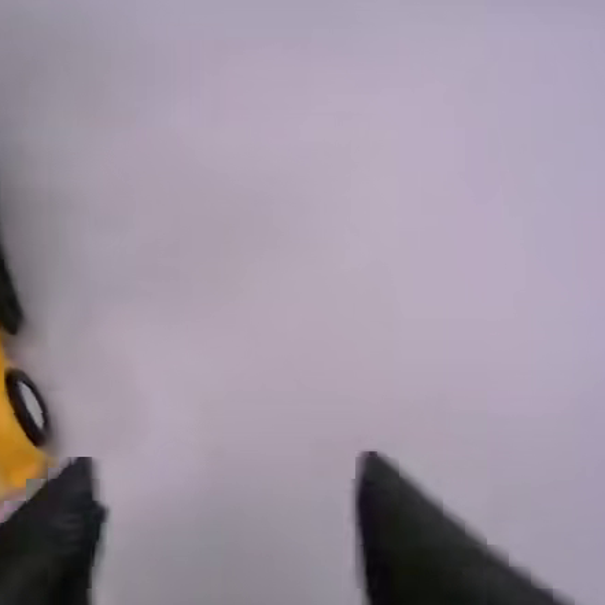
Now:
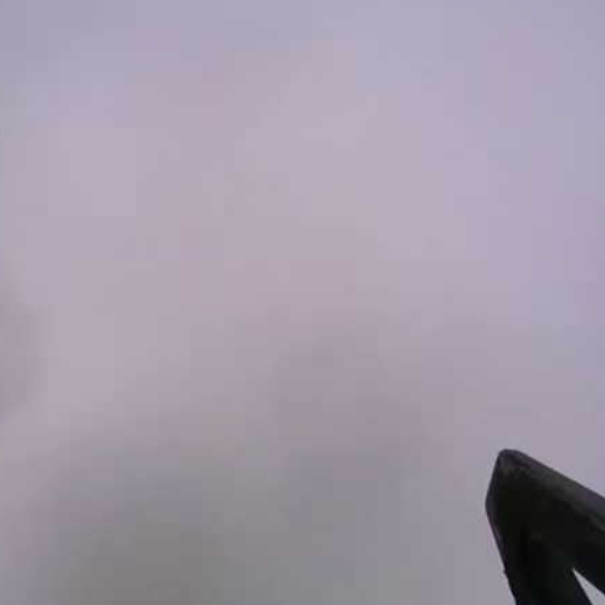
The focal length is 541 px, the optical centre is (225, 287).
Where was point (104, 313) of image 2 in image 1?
[185, 384]
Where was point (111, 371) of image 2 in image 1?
[185, 445]
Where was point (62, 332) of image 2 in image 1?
[141, 398]
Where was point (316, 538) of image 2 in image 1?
out of view
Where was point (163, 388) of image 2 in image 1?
[234, 471]
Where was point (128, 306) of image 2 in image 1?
[209, 381]
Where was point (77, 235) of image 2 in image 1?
[168, 302]
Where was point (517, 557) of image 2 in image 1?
on the gripper
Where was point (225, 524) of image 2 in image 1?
out of view
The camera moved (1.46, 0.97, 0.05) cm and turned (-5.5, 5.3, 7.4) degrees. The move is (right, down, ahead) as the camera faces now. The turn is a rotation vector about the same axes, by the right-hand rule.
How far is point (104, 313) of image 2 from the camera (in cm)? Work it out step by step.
In image 1: (185, 384)
Lens distortion: small
With the camera's turn undone = (185, 384) rotated by (5.5, -5.3, -7.4) degrees = (145, 339)
Parallax in x = 145 - 104 = 41 px
Pixels from centre = 145 - 225 = -80 px
Depth = (focal length * move right - pixels from centre * move ahead) / parallax = (541 * 1.46 - (-80) * 0.05) / 41 = (789.86 - (-4)) / 41 = 793.86 / 41 = 19.4 cm
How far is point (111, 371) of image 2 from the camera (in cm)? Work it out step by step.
In image 1: (185, 445)
Lens distortion: small
With the camera's turn undone = (185, 445) rotated by (5.5, -5.3, -7.4) degrees = (153, 398)
Parallax in x = 153 - 111 = 42 px
Pixels from centre = 153 - 225 = -72 px
Depth = (focal length * move right - pixels from centre * move ahead) / parallax = (541 * 1.46 - (-72) * 0.05) / 42 = (789.86 - (-3.6)) / 42 = 793.46 / 42 = 18.9 cm
